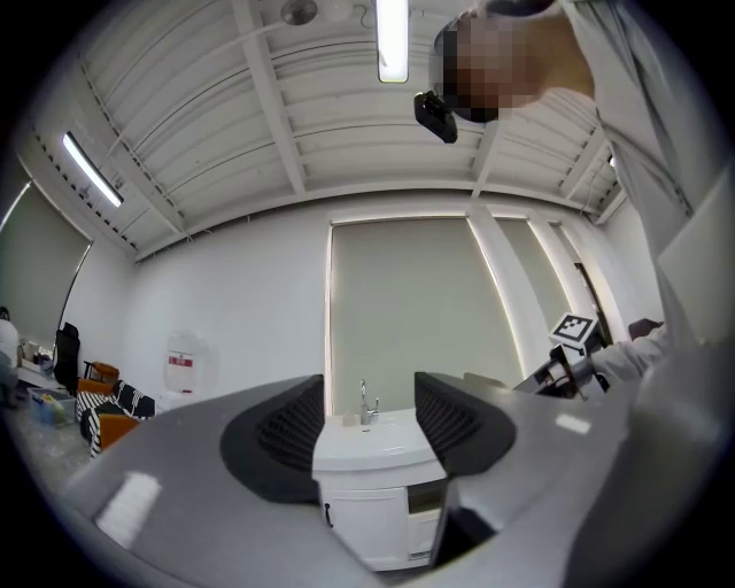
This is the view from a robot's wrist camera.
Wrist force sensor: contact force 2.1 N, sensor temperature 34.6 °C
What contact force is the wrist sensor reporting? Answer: The wrist sensor reports a contact force of 2.1 N.
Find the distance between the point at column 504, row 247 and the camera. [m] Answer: In camera coordinates, the point at column 504, row 247 has a depth of 1.37 m.
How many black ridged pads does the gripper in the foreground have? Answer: The gripper has two black ridged pads.
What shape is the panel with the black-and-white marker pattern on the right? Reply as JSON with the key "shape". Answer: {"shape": "square"}
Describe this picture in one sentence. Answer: A fisheye view past a gripper's two jaws shows a white room with a sink on a white cabinet, covered windows, orange seating on the left, and a person with a blurred face leaning in at the upper right.
